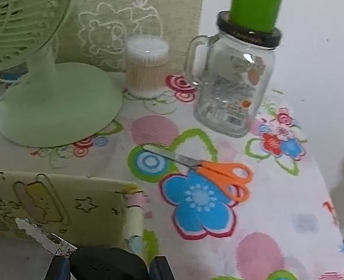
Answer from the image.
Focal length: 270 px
Estimate the distance from the camera to the key at column 107, row 278. Answer in a sentence.
The depth is 10.5 centimetres.
Depth check: is the bin at column 5, row 202 in front of the surface at column 244, row 50 from the camera's point of view? Return a boolean.
True
I wonder if the surface at column 111, row 170 is further away from the camera than the surface at column 58, row 197. Return a boolean.
True
Compute the depth of the surface at column 287, row 63 in camera coordinates. Tell me briefly.
Approximately 44.7 centimetres.
Distance of the key at column 107, row 278 relative to the bin at column 5, row 202? Tell me briefly.
About 10.3 centimetres apart.
Estimate the distance from the camera to the surface at column 312, row 230. Tell me briefly.
Around 26.7 centimetres.
I want to know how far the surface at column 135, row 6 is from the camera. Answer in a sentence.
I'd estimate 36.8 centimetres.
